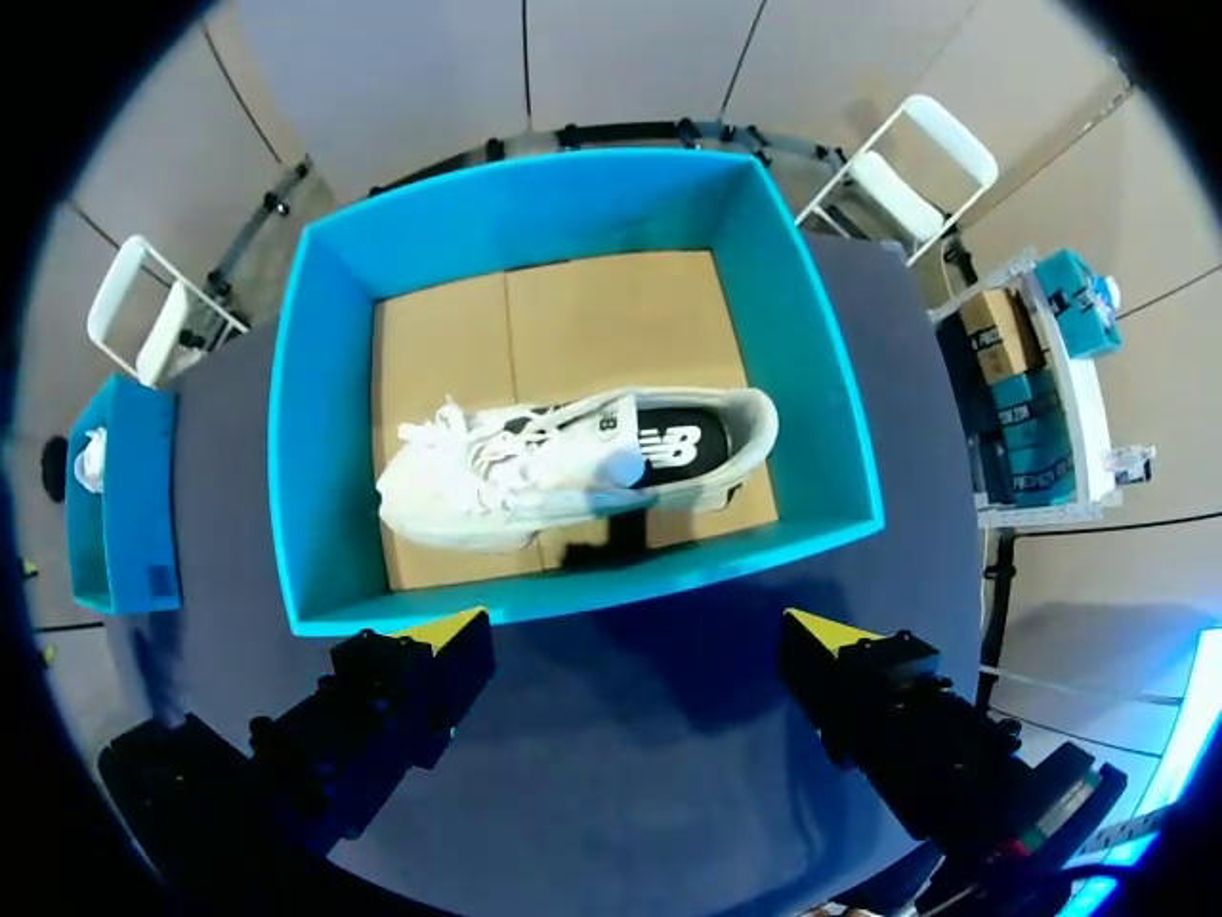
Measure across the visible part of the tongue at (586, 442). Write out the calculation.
True size: about 4.2 cm
Endpoints: (585, 415), (588, 485)
Apparent size = sqrt((588 - 585)^2 + (485 - 415)^2) = 70 px
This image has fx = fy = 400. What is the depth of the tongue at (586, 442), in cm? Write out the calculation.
Distance from the camera = focal length * true size / apparent size = 400 * 4.2 / 70 = 24.0 cm
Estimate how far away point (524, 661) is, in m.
0.308
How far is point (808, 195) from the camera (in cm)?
143.1
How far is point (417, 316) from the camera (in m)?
0.327
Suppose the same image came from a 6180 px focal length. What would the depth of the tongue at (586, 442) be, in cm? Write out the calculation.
Distance from the camera = focal length * true size / apparent size = 6180 * 4.2 / 70 = 370.8 cm
